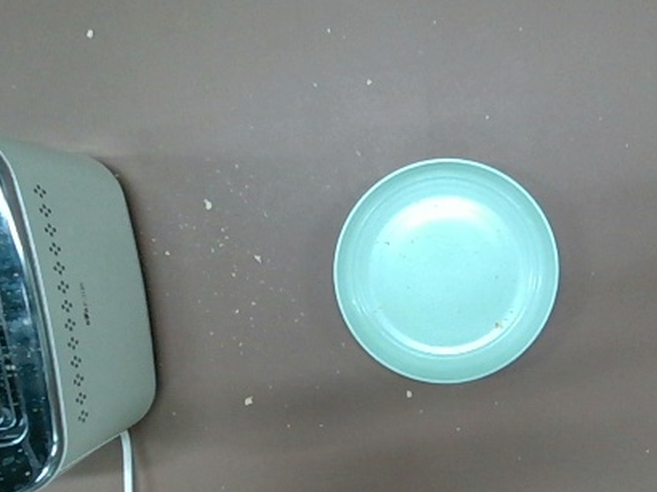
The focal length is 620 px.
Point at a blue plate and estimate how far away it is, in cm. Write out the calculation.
Pixel: (447, 268)
Opposite edges: (366, 350), (525, 192)
Size in pixels = √((525 − 366)² + (350 − 192)²) = 224 px
Physical size ≈ 19.8 cm
Distance from the camera = focal length × physical size ÷ size in pixels = 620 × 19.8 ÷ 224 = 54.8 cm
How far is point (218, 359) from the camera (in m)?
0.579
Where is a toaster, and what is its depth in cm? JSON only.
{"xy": [16, 265], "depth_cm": 38.7}
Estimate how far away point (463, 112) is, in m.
0.553
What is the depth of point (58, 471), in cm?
41.8
